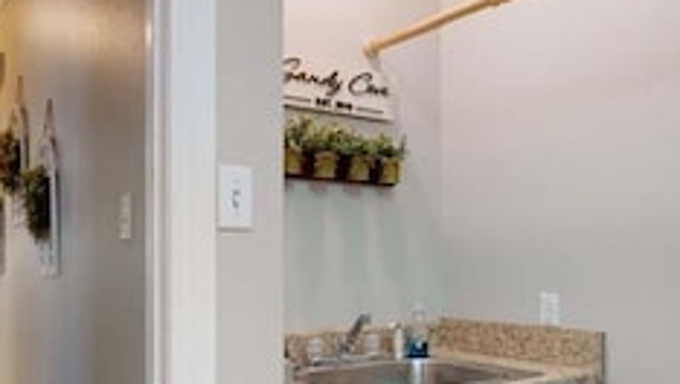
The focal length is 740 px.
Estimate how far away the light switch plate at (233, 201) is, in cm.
125.5
